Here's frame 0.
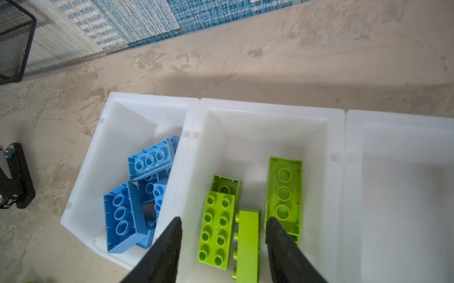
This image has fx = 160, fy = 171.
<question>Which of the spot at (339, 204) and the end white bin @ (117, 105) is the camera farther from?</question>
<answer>The end white bin @ (117, 105).</answer>
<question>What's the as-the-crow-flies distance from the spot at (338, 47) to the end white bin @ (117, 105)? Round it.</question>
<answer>Approximately 29 centimeters.</answer>
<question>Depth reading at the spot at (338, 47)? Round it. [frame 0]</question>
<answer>Approximately 21 centimeters.</answer>
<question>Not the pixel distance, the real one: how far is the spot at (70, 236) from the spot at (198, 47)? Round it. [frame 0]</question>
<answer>Approximately 35 centimeters.</answer>
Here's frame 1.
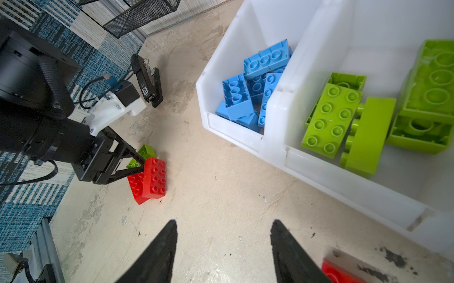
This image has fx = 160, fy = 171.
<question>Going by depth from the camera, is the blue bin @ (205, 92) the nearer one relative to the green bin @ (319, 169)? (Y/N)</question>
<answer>N.</answer>
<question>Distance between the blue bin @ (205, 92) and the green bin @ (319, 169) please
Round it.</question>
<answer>Approximately 16 centimeters.</answer>
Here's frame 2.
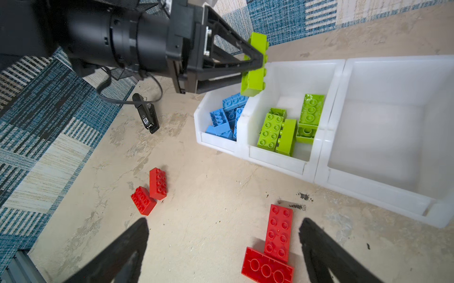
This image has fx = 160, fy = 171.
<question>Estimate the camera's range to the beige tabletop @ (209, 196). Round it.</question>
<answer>Approximately 32 centimeters.</answer>
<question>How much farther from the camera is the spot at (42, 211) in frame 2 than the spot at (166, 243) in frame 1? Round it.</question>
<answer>49 centimeters.</answer>
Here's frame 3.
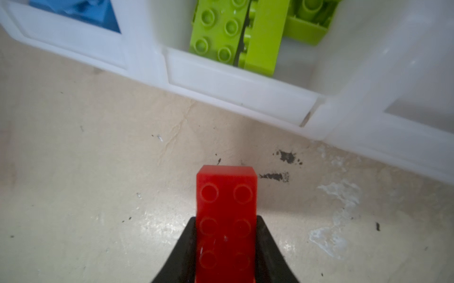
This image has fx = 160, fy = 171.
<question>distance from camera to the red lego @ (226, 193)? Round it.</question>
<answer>Approximately 8 centimeters.</answer>
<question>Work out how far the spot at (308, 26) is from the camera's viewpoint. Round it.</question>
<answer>Approximately 11 centimeters.</answer>
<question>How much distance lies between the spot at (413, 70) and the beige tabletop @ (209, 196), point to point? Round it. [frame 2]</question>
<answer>Approximately 36 centimeters.</answer>
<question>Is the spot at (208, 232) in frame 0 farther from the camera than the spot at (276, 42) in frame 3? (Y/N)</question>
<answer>Y.</answer>
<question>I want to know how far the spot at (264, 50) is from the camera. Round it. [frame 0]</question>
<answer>Approximately 24 centimeters.</answer>
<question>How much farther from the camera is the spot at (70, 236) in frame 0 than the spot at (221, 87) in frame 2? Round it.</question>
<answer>3 centimeters.</answer>
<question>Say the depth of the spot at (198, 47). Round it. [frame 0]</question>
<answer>Approximately 28 centimeters.</answer>
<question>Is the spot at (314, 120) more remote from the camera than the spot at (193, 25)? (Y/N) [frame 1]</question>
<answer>N.</answer>
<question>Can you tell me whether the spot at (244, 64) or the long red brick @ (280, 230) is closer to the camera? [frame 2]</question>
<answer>The spot at (244, 64).</answer>
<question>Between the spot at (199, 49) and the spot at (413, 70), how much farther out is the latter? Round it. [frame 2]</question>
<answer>Approximately 6 centimeters.</answer>
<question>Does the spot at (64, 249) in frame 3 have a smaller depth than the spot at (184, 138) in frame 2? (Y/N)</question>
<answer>Y.</answer>
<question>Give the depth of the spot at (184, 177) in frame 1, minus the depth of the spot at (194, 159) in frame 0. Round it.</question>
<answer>13 centimeters.</answer>
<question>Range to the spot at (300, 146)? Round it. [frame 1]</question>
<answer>Approximately 18 centimeters.</answer>
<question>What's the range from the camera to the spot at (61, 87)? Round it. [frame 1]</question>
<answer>Approximately 17 centimeters.</answer>
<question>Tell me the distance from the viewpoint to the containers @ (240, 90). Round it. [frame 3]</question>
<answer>Approximately 10 centimeters.</answer>
